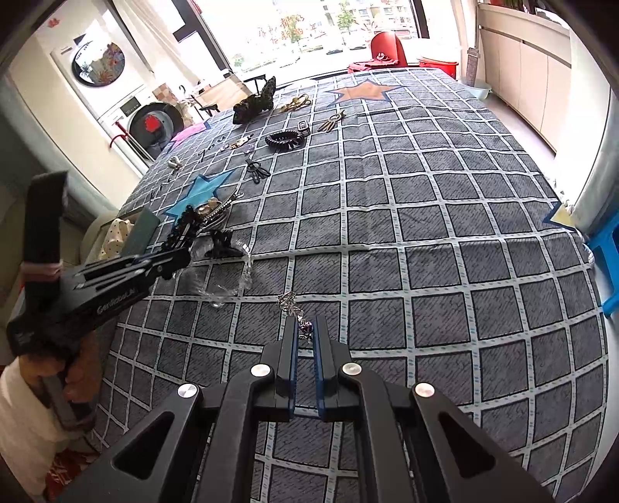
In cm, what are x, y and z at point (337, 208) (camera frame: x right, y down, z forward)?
(3.0, -4.8, 20.1)

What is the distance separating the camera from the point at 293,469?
108 mm

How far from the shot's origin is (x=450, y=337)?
0.121m

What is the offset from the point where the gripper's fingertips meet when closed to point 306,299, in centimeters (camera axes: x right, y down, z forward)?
(0.2, -1.2, 3.9)

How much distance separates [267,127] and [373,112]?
0.588 feet

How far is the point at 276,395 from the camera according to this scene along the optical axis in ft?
0.233

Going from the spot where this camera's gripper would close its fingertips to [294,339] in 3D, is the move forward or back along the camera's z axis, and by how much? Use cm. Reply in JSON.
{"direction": "back", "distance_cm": 2.9}

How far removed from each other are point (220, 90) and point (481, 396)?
1.980 metres

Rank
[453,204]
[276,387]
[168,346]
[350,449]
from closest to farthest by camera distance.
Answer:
[276,387] < [350,449] < [453,204] < [168,346]

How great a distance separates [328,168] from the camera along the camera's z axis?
0.236 meters

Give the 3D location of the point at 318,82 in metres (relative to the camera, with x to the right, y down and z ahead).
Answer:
(0.035, -0.414, 0.427)

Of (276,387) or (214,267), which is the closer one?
(276,387)

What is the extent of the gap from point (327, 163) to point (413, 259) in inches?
5.69

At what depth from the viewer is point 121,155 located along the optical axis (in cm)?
95.1

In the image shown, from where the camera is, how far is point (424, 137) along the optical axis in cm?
21.7

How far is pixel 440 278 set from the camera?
14.2cm

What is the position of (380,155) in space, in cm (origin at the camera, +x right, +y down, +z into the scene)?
(8.1, -11.4, 22.1)

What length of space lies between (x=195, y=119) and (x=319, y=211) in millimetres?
2105

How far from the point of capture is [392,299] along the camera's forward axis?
0.147 metres

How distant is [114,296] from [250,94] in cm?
189.9

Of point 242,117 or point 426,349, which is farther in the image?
point 242,117

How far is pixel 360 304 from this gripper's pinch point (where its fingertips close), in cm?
4.5

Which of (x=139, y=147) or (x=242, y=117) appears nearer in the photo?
(x=242, y=117)

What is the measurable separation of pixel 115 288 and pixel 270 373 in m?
0.115

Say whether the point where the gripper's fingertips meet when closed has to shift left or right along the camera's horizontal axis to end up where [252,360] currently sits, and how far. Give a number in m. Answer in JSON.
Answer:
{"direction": "left", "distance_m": 0.037}

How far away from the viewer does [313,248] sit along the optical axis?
18.7 cm

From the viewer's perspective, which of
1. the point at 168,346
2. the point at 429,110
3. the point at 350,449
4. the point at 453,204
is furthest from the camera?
the point at 429,110
